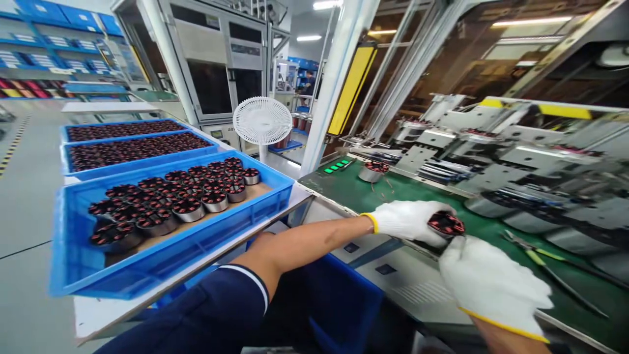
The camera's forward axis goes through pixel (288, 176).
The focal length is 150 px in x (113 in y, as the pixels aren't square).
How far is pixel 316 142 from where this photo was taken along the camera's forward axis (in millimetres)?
541

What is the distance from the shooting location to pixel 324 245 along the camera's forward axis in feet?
0.848

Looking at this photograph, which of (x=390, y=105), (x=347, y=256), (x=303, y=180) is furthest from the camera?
(x=390, y=105)

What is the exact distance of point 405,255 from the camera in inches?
22.89

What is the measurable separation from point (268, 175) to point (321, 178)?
201 mm

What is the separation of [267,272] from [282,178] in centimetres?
31.8

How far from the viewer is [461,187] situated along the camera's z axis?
1.331ft

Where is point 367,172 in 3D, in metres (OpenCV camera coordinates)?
(0.228, -0.015, 0.443)

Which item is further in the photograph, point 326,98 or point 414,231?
point 326,98

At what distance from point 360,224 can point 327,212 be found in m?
0.583

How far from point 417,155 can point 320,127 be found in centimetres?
29.3

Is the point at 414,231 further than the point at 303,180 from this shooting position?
No

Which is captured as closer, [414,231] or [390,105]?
[414,231]

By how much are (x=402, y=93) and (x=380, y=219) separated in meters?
1.047

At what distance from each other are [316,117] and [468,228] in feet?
1.876

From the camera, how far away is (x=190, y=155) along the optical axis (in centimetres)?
77.4

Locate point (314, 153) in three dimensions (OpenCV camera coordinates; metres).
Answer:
(0.097, -0.114, 0.572)

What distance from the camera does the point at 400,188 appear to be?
501 millimetres

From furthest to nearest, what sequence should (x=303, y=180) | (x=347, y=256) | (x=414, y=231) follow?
(x=347, y=256) > (x=303, y=180) > (x=414, y=231)

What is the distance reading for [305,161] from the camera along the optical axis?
63.7 centimetres

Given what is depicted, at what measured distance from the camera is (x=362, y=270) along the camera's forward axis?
0.792 m

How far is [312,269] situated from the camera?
3.102 feet

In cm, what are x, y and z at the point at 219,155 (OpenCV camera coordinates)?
(-27.1, -11.1, 60.1)
